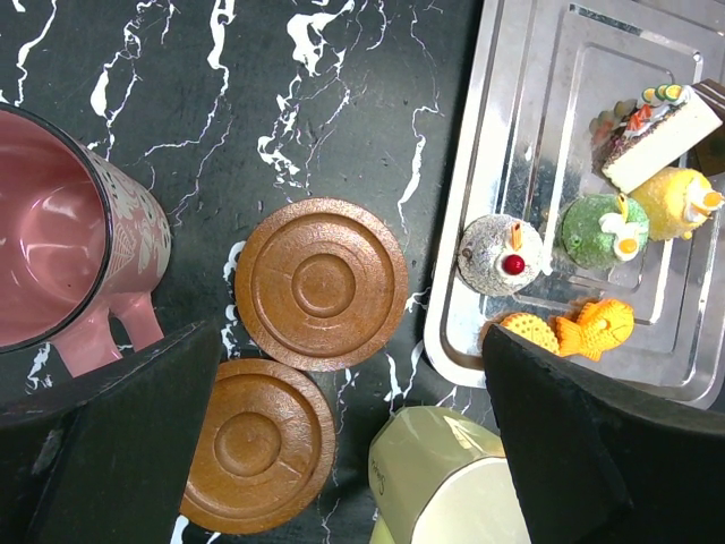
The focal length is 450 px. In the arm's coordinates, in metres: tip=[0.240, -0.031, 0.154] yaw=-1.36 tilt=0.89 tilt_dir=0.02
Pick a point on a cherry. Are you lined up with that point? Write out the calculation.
Cherry: pixel (514, 265)
Going straight down, the gripper lands at: (303, 303)
Error right in the image ≈ 0.127 m
Error up in the image ≈ 0.025 m
Image right, in the arm's axes = (cos(yaw), sin(yaw)) = (cos(-1.36), sin(-1.36)) = (0.209, -0.978)
Image up, in the arm's axes = (-sin(yaw), cos(yaw)) = (0.978, 0.209)
Move = error right × image right + error up × image up = 0.127 × (0.209, -0.978) + 0.025 × (0.978, 0.209) = (0.051, -0.119) m
Target = tip + move = (0.240, -0.031) + (0.051, -0.119) = (0.291, -0.150) m
Distance to move = √(0.051² + (-0.119)²) = 0.129 m
Lined up (within 0.02 m)? 0.129 ≥ 0.02, so no
